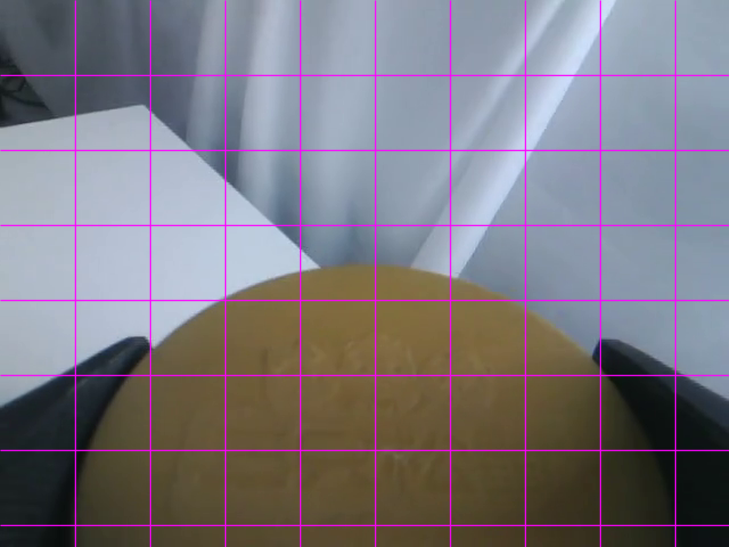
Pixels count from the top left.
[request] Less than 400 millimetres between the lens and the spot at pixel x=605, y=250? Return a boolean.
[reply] False
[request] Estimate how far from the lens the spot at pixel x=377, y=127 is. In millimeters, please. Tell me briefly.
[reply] 712 millimetres from the camera.
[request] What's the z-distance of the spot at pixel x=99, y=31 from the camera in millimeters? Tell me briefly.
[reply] Approximately 1230 millimetres.
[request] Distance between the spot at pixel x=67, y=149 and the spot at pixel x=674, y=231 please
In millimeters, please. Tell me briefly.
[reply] Around 830 millimetres.
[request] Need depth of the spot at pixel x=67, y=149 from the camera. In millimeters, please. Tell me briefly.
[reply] I'd estimate 860 millimetres.
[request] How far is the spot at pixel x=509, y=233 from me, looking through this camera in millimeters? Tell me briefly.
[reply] Its depth is about 747 millimetres.
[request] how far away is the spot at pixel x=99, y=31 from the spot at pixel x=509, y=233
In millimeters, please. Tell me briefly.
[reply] ~1013 millimetres
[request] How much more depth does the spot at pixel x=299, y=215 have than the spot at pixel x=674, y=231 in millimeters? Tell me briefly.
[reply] 284 millimetres farther.
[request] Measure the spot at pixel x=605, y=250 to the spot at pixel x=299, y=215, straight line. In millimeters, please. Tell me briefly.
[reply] Roughly 445 millimetres.
